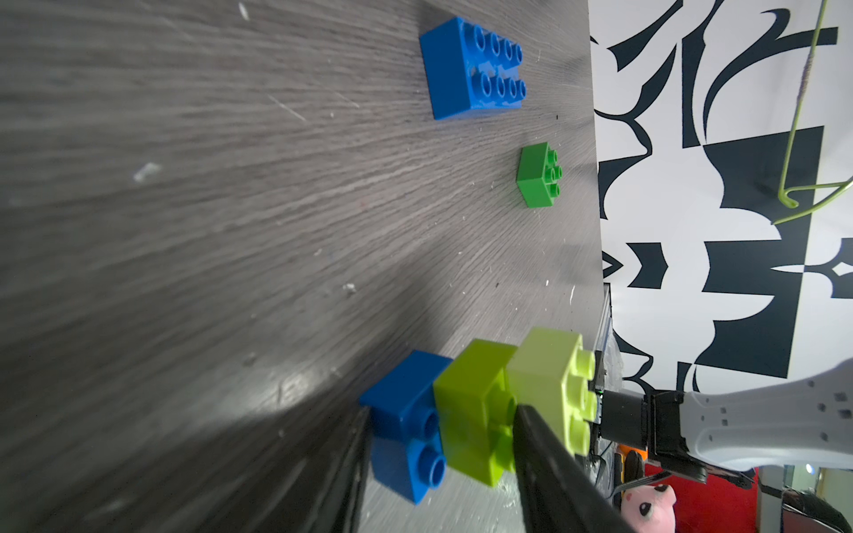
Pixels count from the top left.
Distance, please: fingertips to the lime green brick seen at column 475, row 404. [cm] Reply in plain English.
Distance from the fingertips to the lime green brick seen at column 475, row 404: 2.1 centimeters.
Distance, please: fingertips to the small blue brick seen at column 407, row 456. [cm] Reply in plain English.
Distance from the fingertips to the small blue brick seen at column 407, row 456: 1.6 centimeters.
